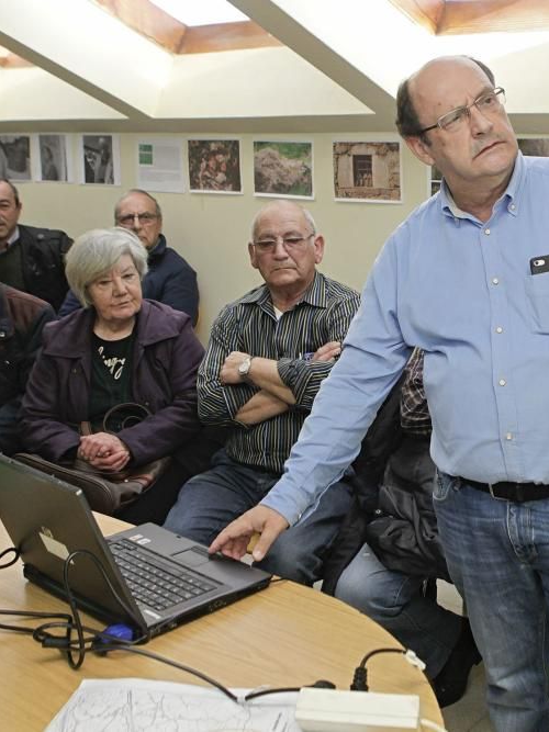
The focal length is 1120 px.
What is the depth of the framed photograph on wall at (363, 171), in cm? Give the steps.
Opposite edges: (333, 171), (401, 171)
True size ≈ 22.4 cm
Size in pixels = 401 − 333 = 68 px
Distance from the camera = focal length × true size / size in pixels = 1120 × 22.4 / 68 = 368.9 cm
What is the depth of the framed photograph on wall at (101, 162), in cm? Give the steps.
Opposite edges: (97, 134), (100, 184)
True size ≈ 21.3 cm
Size in pixels = √((100 − 97)² + (184 − 134)²) = 50 px
Distance from the camera = focal length × true size / size in pixels = 1120 × 21.3 / 50 = 477.1 cm
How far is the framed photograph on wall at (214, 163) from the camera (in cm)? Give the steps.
Opposite edges: (187, 165), (240, 165)
True size ≈ 19.9 cm
Size in pixels = 240 − 187 = 53 px
Distance from the camera = focal length × true size / size in pixels = 1120 × 19.9 / 53 = 420.5 cm
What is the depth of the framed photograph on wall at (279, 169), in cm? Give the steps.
Opposite edges: (253, 169), (312, 169)
True size ≈ 21.0 cm
Size in pixels = 312 − 253 = 59 px
Distance from the camera = focal length × true size / size in pixels = 1120 × 21.0 / 59 = 398.6 cm
